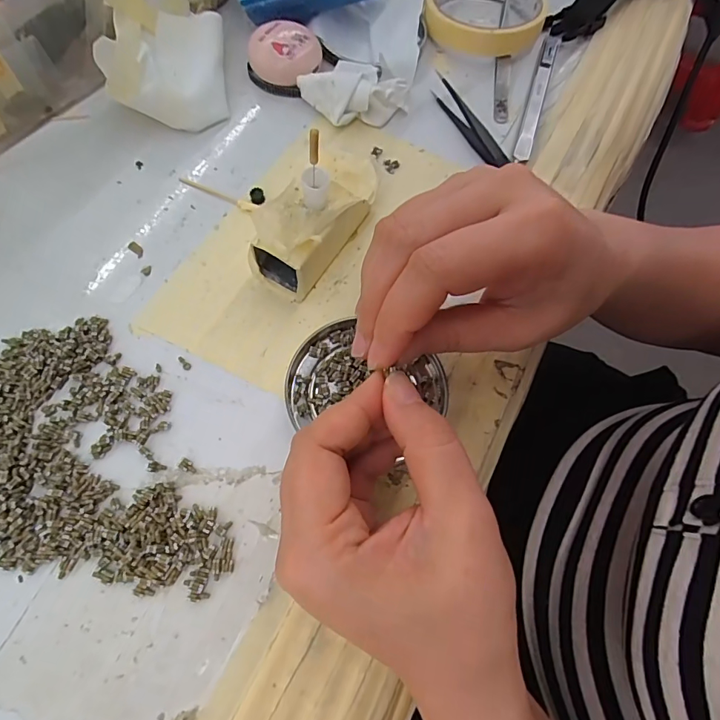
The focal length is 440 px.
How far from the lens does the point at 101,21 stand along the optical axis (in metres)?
0.269

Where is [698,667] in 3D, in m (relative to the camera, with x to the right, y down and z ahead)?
(0.128, 0.117, 0.166)

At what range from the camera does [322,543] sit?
133 mm

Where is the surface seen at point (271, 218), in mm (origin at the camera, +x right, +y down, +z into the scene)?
(-45, -70, 221)

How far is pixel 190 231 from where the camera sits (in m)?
0.258

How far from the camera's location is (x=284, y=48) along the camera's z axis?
29.1 centimetres

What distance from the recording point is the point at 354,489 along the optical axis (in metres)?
0.182

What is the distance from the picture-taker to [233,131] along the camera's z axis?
0.292 metres

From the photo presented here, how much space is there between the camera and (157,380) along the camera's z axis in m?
0.221

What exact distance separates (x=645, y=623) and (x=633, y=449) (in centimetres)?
13.0

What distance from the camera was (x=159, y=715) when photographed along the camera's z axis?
16.8 centimetres

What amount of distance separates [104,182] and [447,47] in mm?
260

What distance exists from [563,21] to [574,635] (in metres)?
0.425

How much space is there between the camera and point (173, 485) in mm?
202

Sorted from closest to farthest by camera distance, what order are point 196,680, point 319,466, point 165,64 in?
point 319,466 < point 196,680 < point 165,64

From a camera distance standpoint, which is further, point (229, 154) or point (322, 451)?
point (229, 154)

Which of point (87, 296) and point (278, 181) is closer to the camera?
point (87, 296)

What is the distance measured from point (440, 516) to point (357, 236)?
178 millimetres

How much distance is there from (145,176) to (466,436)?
247mm

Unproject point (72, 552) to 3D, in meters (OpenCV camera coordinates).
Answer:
(-0.126, 0.085, 0.185)

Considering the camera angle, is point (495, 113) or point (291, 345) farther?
point (495, 113)

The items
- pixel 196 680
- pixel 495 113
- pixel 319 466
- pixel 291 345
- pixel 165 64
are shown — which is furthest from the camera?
pixel 495 113

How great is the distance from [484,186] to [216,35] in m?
0.253
